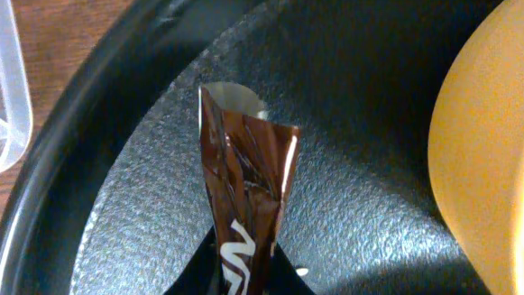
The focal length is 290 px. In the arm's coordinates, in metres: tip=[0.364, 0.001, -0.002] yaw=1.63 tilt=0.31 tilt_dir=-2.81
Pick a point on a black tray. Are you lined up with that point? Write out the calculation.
Black tray: at (433, 10)
Going straight down, the gripper lands at: (240, 230)
Offset right in the image ≈ 0.055 m
Offset up in the image ≈ 0.070 m
Image right, in the arm's axes = (cos(yaw), sin(yaw)) = (cos(1.63), sin(1.63)) = (-0.059, 0.998)
Image up, in the arm's axes = (-sin(yaw), cos(yaw)) = (-0.998, -0.059)
Move = offset right × image right + offset up × image up = 0.055 × (-0.059, 0.998) + 0.070 × (-0.998, -0.059) = (-0.073, 0.051) m
Goal = tip + move = (0.364, 0.001) + (-0.073, 0.051) = (0.291, 0.052) m
Distance to move = √((-0.073)² + 0.051²) = 0.089 m
Lined up (within 0.02 m)? 0.089 ≥ 0.02, so no
